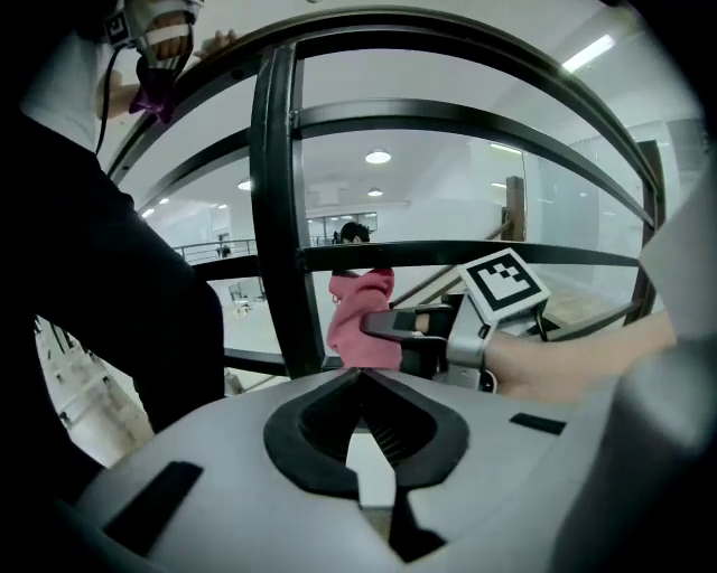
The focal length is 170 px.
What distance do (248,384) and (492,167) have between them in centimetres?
580.2

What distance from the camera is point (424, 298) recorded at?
1.781 metres

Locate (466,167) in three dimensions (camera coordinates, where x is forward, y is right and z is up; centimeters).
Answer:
(236.1, 187.4, 211.9)

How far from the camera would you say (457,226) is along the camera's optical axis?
5.220ft

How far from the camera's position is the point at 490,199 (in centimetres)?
228.4

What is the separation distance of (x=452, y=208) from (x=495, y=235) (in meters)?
0.578

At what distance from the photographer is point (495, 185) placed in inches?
87.25

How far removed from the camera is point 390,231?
66.29 inches

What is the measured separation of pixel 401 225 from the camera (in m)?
1.658

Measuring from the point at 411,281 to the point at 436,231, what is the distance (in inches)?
23.23

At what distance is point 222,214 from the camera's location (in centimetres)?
465.3

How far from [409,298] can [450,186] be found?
2823 millimetres

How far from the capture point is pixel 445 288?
5.685 ft

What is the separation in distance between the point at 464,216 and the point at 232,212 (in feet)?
21.215

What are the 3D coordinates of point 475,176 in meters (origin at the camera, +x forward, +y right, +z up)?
(2.226, 1.915, 1.845)

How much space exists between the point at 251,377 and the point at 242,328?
3.303ft

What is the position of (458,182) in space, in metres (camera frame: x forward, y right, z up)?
(2.687, 1.865, 1.978)

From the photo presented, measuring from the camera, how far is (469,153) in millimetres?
2178
